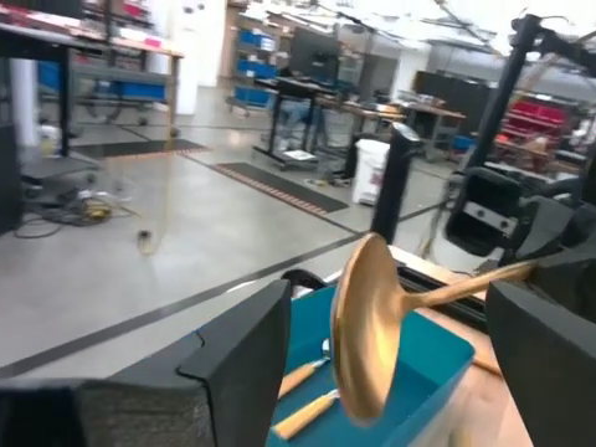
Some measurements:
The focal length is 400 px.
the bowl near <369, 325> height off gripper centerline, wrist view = Down 0.9 cm.
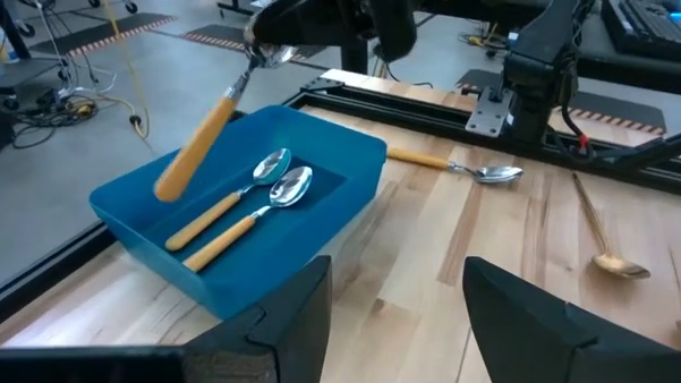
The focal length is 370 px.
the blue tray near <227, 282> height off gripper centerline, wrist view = Down 8.7 cm.
